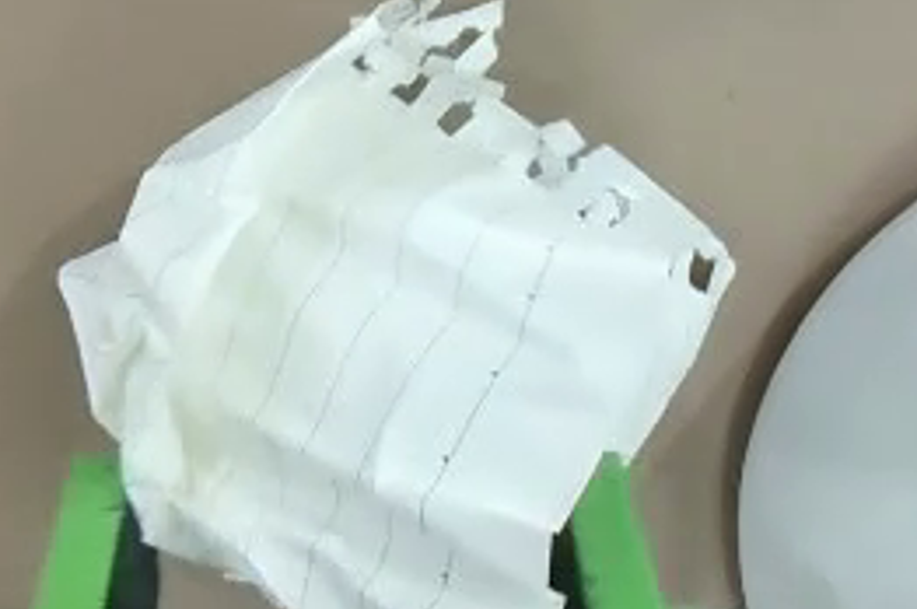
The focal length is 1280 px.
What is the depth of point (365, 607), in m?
0.123
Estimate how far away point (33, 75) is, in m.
0.141
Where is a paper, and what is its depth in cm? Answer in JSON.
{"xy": [379, 313], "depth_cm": 12.7}
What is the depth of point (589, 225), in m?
0.133
